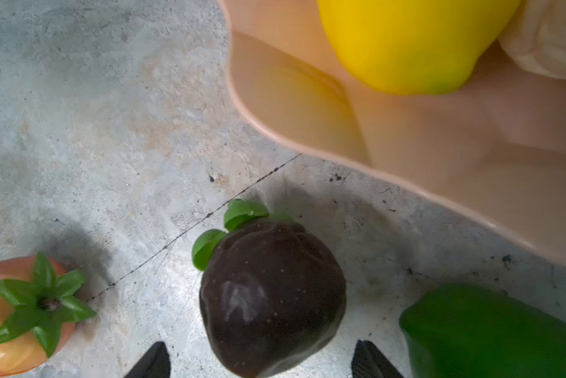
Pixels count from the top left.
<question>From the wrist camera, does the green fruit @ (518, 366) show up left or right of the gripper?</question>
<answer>right</answer>
